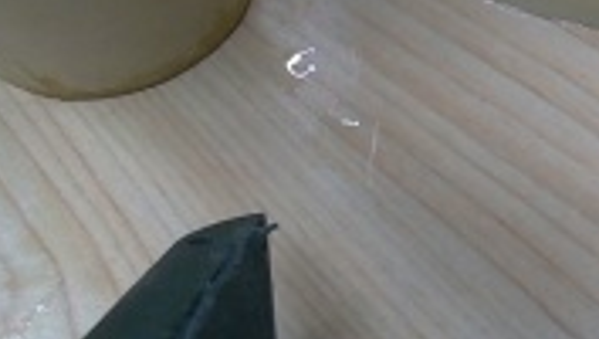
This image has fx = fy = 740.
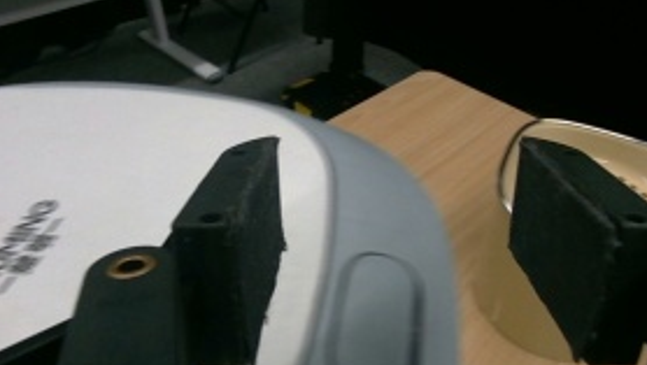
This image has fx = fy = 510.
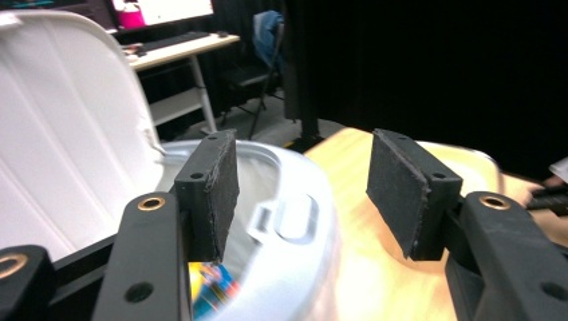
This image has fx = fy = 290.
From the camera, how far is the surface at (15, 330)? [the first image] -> 11.7 cm
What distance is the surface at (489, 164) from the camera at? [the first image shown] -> 11.8 cm
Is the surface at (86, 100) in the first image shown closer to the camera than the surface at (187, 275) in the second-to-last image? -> Nope
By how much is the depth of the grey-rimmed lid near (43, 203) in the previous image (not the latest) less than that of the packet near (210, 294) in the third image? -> 12.9 cm
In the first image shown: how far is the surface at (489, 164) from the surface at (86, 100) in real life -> 7.1 cm
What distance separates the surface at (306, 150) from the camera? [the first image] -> 12.6 cm
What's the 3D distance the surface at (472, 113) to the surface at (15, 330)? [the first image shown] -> 7.8 cm
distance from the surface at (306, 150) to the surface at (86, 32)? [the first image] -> 3.9 cm
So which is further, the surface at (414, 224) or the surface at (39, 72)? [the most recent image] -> The surface at (39, 72)
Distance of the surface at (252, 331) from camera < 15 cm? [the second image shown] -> Yep
